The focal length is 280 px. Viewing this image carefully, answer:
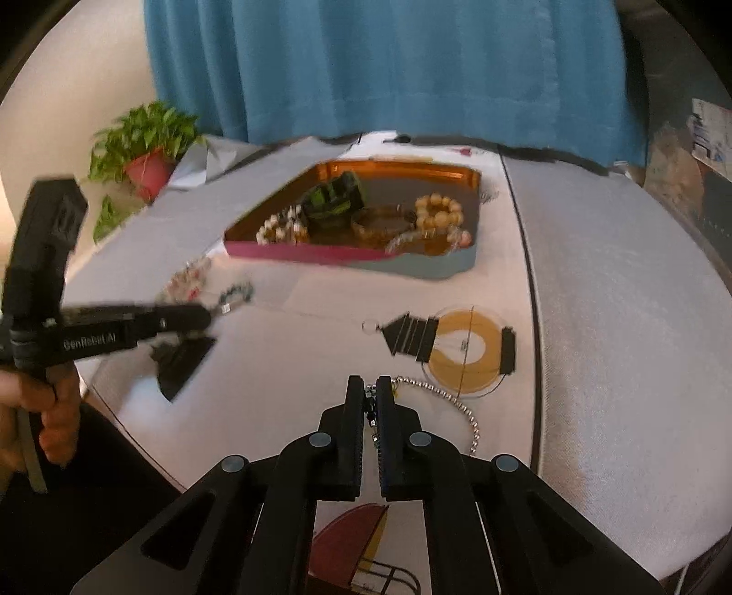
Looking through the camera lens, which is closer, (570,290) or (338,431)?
(338,431)

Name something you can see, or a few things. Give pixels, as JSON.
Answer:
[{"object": "silver ball chain", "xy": [458, 403]}]

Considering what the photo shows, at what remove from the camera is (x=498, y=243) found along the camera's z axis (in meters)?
0.22

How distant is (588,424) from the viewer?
4.02 inches

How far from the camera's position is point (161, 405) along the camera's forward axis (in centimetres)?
14.0

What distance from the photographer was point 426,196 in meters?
0.28

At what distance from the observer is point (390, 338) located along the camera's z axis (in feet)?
0.53

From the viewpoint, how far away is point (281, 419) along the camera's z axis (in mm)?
131

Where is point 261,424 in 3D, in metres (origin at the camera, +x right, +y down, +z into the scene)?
(-0.054, 0.060, 0.129)

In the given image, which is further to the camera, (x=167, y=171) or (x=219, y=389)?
(x=167, y=171)

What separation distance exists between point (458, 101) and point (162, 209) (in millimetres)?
671

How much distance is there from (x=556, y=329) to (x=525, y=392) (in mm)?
54

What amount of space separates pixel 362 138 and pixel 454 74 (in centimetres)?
27.8

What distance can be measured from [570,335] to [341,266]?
172mm

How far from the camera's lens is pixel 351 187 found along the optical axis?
263 millimetres

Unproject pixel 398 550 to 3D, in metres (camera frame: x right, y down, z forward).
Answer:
(0.012, 0.096, 0.081)

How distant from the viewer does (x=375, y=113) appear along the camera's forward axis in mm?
536

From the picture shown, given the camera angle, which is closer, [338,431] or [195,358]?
[338,431]
